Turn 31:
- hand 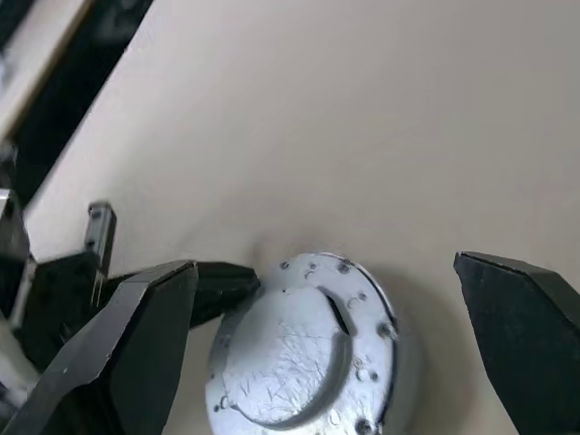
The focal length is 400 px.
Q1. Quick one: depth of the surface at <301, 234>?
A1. roughly 23.0 cm

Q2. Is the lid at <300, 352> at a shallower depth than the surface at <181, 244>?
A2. yes

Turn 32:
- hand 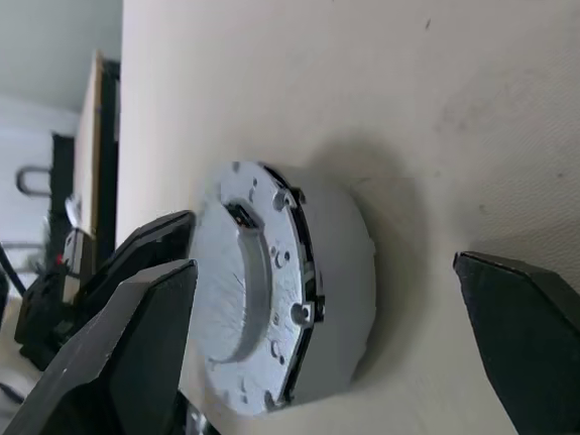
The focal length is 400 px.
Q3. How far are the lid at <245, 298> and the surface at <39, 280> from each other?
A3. roughly 13.1 cm

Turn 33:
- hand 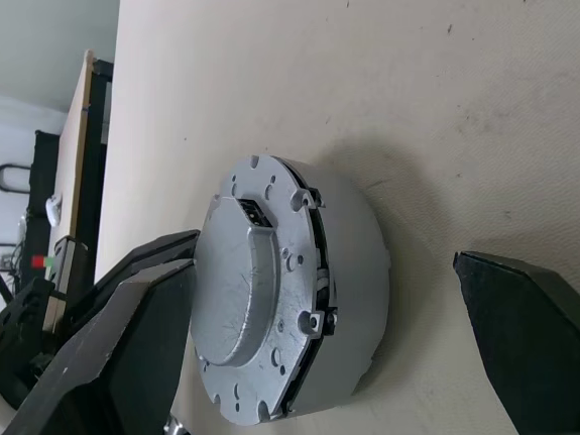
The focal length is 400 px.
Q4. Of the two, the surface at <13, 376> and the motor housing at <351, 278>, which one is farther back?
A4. the surface at <13, 376>

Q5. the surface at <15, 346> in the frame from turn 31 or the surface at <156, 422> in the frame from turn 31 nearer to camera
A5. the surface at <156, 422> in the frame from turn 31

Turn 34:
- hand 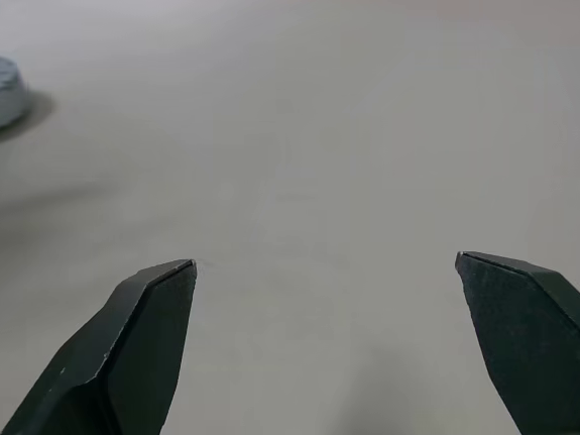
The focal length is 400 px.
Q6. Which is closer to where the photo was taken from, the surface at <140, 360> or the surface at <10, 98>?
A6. the surface at <140, 360>

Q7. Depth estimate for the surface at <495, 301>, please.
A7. roughly 8.7 cm

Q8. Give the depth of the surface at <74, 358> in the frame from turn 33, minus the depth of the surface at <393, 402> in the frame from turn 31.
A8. -7.7 cm

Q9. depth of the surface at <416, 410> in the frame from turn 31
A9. roughly 15.2 cm

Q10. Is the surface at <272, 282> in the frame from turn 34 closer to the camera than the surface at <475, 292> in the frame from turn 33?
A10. no

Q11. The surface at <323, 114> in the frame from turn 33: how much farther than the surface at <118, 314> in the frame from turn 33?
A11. roughly 9.0 cm

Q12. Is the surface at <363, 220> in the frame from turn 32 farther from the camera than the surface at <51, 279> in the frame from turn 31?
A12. no

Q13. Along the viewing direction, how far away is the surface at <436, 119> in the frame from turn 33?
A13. roughly 11.5 cm

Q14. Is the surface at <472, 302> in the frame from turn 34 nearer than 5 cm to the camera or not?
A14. no

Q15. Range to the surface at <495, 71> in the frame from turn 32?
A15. roughly 9.2 cm

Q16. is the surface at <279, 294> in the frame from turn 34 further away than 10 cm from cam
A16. yes

